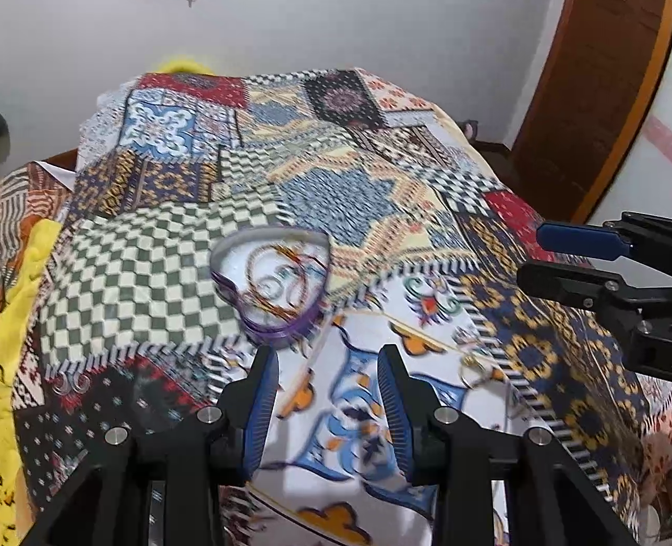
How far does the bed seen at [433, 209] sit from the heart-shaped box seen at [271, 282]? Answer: 7 inches
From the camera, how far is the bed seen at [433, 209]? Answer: 12 inches
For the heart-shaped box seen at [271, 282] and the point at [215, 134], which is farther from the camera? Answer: the point at [215, 134]
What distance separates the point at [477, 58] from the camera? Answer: 55 inches
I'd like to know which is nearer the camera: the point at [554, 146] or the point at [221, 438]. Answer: the point at [221, 438]
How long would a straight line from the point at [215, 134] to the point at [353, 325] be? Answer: 16 inches
